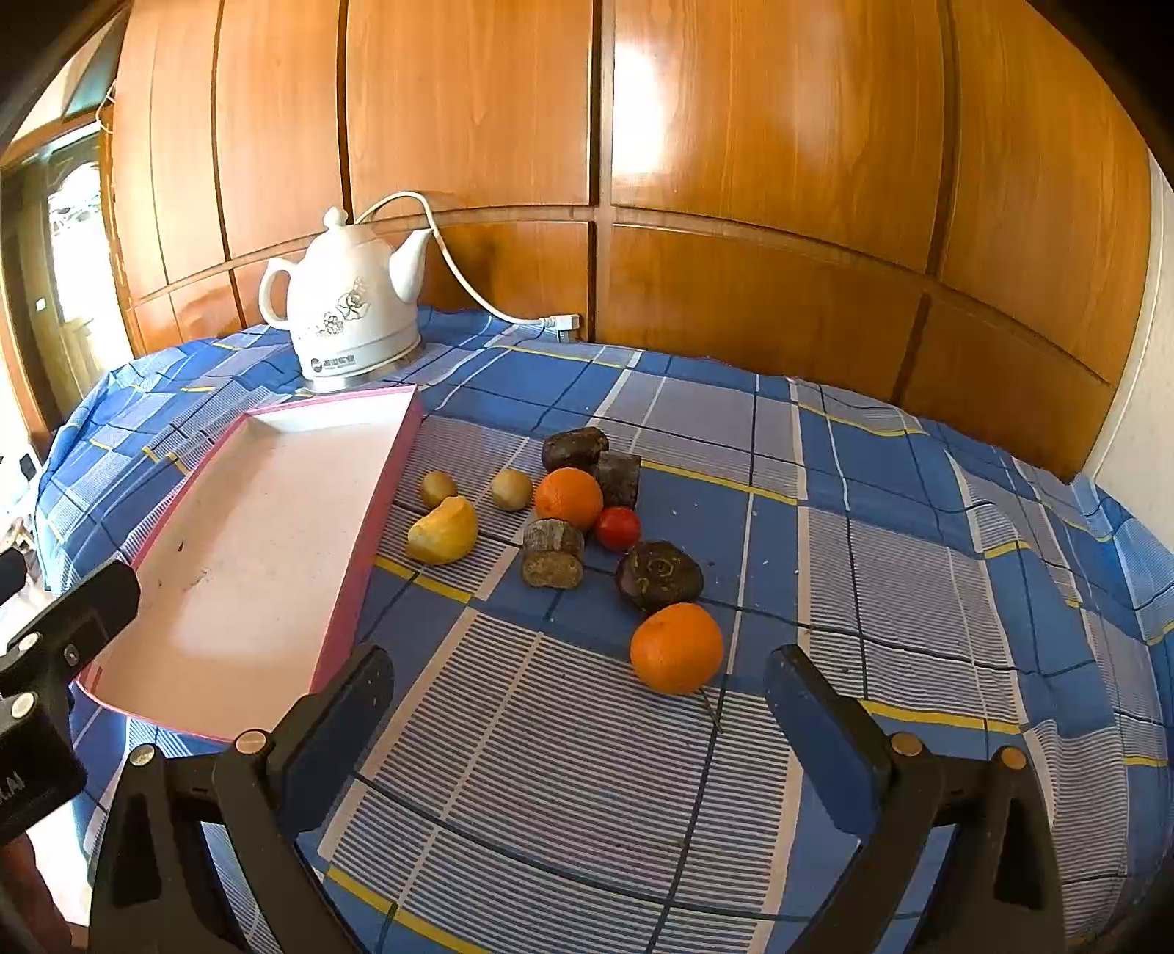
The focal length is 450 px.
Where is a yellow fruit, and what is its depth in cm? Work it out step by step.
Location: (446, 534)
Edge pixels: (413, 559), (475, 511)
Span in the image = sqrt((475 - 413)**2 + (559 - 511)**2) = 78 px
Real span ~ 4.5 cm
Distance from the camera = focal length * real span / span in the image = 450 * 4.5 / 78 = 26.0 cm
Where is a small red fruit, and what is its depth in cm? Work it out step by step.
Location: (617, 528)
Edge pixels: (593, 529), (640, 529)
Span in the image = 640 - 593 = 47 px
Real span ~ 2.8 cm
Distance from the camera = focal length * real span / span in the image = 450 * 2.8 / 47 = 26.8 cm
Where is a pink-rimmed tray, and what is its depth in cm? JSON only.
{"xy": [254, 568], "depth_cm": 23.7}
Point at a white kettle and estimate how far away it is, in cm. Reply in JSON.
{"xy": [352, 293], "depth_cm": 37.7}
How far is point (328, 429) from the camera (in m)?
0.360
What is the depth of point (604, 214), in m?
0.439
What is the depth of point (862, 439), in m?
0.374
